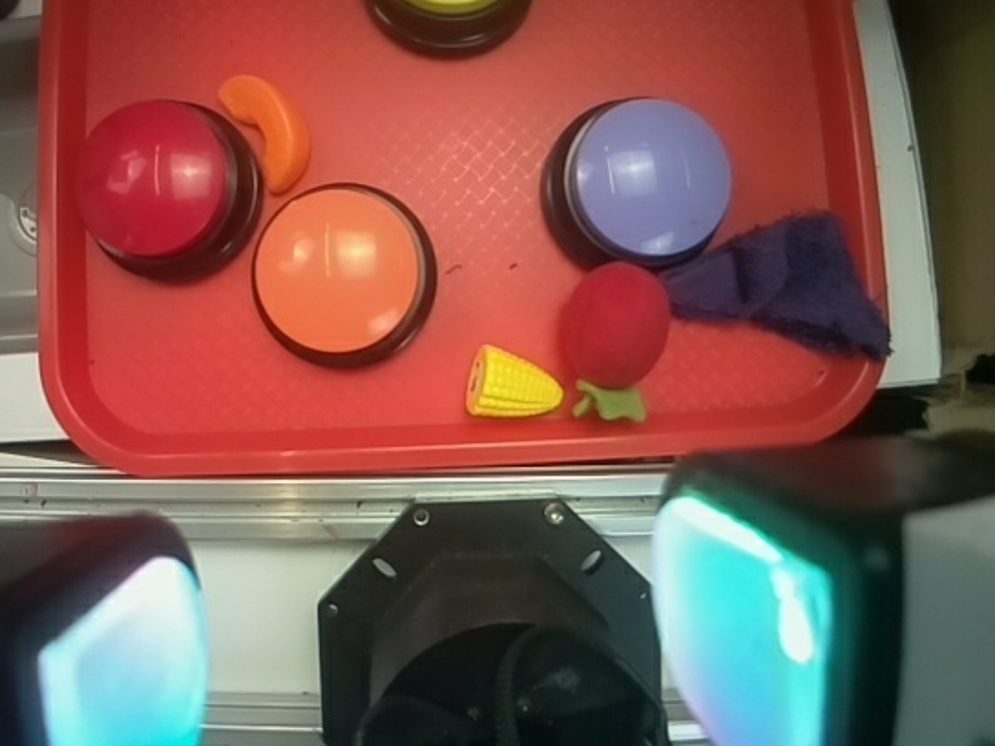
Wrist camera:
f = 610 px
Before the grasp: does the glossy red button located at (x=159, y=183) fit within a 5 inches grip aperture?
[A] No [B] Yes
B
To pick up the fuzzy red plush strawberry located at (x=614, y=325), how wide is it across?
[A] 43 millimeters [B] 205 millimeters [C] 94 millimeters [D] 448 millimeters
A
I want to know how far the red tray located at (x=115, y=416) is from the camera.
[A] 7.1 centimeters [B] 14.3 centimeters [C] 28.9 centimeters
C
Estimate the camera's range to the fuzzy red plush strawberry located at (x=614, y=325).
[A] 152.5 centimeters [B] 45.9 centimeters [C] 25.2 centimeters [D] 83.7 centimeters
C
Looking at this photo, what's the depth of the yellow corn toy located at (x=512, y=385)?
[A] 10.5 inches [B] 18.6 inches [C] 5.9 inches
A
